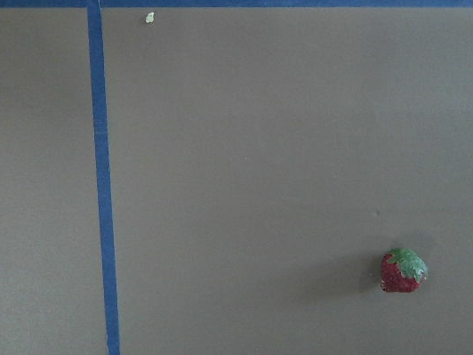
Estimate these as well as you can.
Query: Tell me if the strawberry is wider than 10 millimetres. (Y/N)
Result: Y
